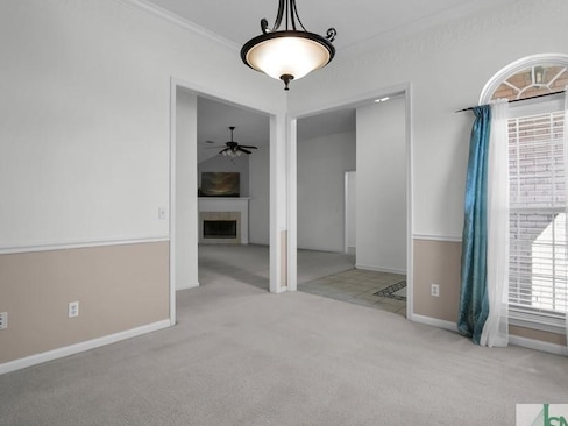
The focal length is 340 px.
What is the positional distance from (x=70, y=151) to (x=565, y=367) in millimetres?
4043

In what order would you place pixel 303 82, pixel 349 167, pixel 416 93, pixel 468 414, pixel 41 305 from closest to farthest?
1. pixel 468 414
2. pixel 41 305
3. pixel 416 93
4. pixel 303 82
5. pixel 349 167

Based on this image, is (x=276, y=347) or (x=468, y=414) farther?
(x=276, y=347)

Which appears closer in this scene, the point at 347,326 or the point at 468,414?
the point at 468,414

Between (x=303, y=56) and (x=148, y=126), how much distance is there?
1.75 meters

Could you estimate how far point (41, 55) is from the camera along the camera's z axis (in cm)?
240

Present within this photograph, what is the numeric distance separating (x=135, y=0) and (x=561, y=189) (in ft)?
12.8

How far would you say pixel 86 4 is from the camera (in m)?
2.64

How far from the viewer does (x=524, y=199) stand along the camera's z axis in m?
2.96

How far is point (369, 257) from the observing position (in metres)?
6.52

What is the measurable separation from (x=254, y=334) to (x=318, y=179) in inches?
250

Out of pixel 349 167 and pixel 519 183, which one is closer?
pixel 519 183

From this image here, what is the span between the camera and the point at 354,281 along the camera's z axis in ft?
17.9

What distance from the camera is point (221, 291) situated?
4592 mm

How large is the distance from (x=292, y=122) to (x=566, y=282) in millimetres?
3331

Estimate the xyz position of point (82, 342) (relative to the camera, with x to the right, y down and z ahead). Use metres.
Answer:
(-1.64, 1.05, 2.66)

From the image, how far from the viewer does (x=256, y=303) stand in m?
4.06

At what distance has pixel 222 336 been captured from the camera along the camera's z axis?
118 inches

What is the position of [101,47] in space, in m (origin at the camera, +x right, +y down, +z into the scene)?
(-1.55, -1.41, 2.73)

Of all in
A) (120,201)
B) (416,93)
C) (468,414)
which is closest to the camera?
(468,414)

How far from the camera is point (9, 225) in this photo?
2.27 metres

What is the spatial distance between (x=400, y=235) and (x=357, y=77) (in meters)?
3.22

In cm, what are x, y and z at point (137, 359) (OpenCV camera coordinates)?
(-113, 112, 254)
